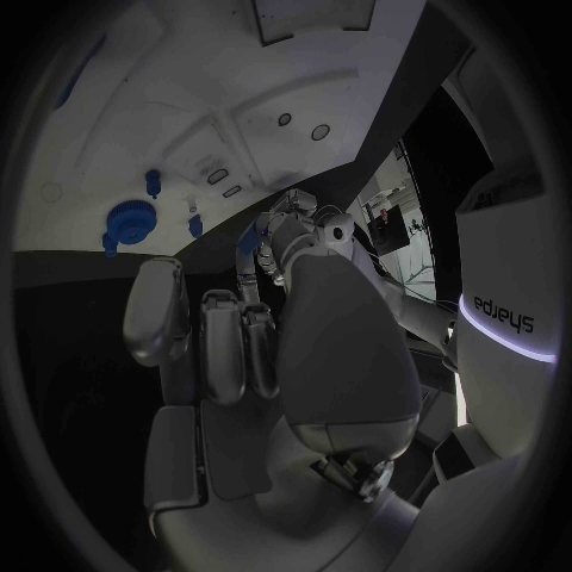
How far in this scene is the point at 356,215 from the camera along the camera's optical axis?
1.50 m

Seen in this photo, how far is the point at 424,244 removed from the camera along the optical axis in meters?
2.59

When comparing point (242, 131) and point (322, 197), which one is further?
point (322, 197)

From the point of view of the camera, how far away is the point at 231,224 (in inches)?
12.22

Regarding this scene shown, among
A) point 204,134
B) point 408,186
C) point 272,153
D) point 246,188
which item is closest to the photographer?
point 204,134

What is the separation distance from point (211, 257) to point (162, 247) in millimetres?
225

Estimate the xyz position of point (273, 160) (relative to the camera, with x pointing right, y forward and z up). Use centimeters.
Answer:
(-1.0, 16.7, 11.7)

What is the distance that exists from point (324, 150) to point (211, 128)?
0.15m

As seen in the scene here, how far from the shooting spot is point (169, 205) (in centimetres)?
16.0

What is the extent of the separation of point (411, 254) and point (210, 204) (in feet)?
13.37

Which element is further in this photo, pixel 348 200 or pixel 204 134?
pixel 348 200

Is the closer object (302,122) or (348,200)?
(302,122)

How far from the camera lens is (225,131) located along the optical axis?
0.11 metres

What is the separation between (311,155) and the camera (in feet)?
0.60

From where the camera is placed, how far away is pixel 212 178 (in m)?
0.15

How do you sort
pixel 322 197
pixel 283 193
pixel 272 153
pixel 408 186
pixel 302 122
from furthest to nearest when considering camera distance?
pixel 408 186, pixel 322 197, pixel 283 193, pixel 272 153, pixel 302 122

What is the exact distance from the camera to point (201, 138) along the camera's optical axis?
9.9cm

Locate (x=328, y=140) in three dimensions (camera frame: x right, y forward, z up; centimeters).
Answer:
(5.6, 15.9, 14.0)

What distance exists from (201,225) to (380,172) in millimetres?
1706

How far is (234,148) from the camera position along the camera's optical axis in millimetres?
135

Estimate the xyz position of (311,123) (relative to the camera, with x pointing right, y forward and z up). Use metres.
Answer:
(0.030, 0.127, 0.128)

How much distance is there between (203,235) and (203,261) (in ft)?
0.61

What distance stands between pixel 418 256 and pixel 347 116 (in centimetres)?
397.3
